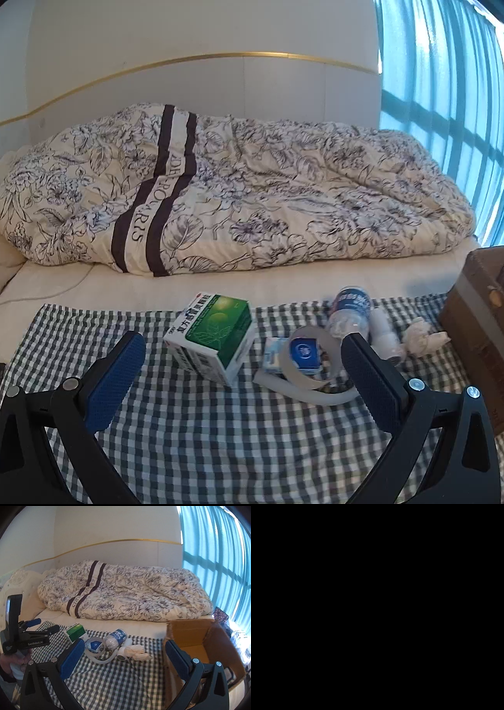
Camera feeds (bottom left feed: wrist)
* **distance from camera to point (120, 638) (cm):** 37.2
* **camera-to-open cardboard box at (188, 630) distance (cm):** 28.6
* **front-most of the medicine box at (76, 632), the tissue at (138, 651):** tissue
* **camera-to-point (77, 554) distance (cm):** 111.9
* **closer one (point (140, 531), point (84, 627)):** point (84, 627)
